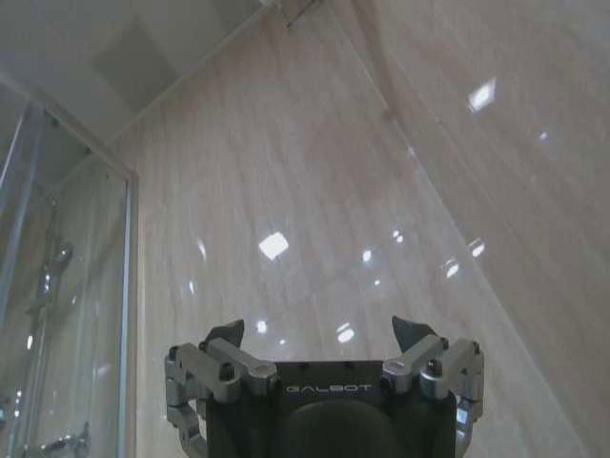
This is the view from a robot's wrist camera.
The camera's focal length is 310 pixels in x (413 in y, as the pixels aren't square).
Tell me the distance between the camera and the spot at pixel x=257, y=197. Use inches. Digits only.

39.2

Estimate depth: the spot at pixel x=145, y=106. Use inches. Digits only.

56.1

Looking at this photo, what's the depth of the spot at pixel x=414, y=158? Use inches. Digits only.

32.3

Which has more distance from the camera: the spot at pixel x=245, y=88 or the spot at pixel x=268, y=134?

spot at pixel x=245, y=88

